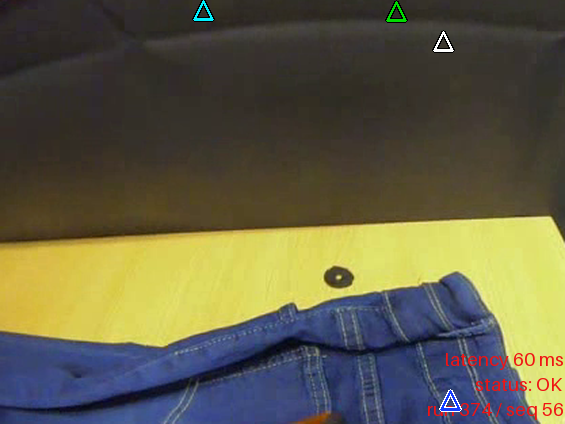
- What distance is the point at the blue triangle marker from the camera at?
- 0.196 m.
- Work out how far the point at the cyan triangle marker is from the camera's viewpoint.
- 0.270 m.
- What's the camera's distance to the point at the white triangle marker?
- 0.261 m.
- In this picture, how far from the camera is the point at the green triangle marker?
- 0.254 m.
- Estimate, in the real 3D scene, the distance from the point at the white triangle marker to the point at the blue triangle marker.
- 0.257 m.
